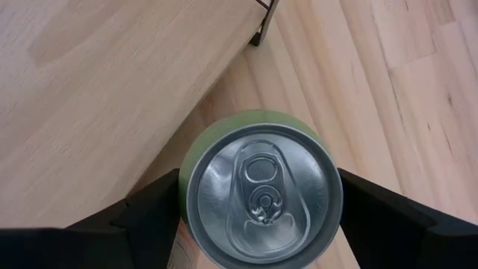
> How much do the fingers need to go left or right to get in line with the silver pull-tab lid at pixel (259, 187), in metres?
left 0.003
> How far into the scene is the silver pull-tab lid at pixel (259, 187), counting from the camera, in metres? Number only.
0.084
